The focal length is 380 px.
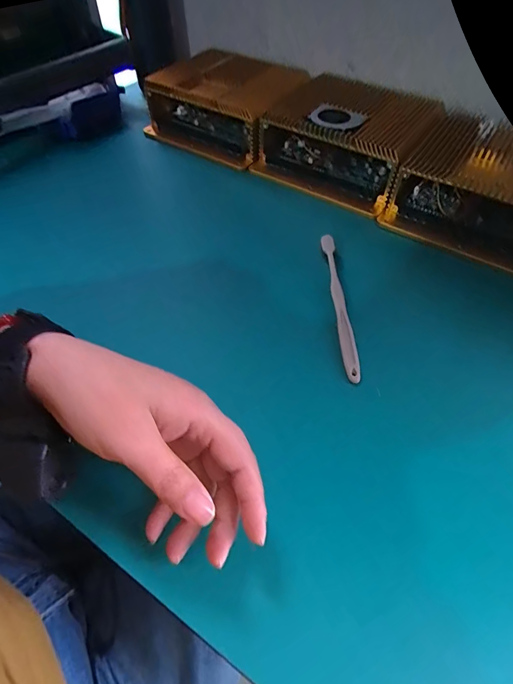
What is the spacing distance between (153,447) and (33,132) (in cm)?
52.3

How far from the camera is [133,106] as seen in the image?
60.6 centimetres

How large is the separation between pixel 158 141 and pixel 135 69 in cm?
13.0

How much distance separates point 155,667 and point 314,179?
0.53 metres

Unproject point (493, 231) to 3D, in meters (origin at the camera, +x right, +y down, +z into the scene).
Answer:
(0.254, -0.118, 0.408)

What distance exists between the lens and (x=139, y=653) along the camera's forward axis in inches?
13.18

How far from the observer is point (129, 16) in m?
0.51

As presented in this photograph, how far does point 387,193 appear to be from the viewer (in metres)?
0.44

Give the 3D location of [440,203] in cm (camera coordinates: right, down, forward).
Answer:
(20.8, -15.7, 43.1)

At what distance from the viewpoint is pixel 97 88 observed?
0.51 meters

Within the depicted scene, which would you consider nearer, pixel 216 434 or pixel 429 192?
pixel 216 434

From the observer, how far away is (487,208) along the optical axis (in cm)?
41.5

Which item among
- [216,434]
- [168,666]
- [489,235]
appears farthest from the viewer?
[489,235]

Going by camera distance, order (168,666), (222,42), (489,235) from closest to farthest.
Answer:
1. (168,666)
2. (489,235)
3. (222,42)

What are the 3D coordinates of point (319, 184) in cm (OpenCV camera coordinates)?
(7.8, -19.4, 46.9)

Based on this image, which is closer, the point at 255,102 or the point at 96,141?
the point at 255,102

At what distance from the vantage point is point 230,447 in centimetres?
20.6

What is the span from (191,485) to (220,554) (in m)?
0.05

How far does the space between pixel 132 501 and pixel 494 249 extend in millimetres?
418

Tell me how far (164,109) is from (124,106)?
9.2cm

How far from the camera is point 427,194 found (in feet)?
1.45

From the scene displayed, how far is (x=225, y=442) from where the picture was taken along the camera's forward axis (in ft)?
0.68

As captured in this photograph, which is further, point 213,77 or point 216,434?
point 213,77
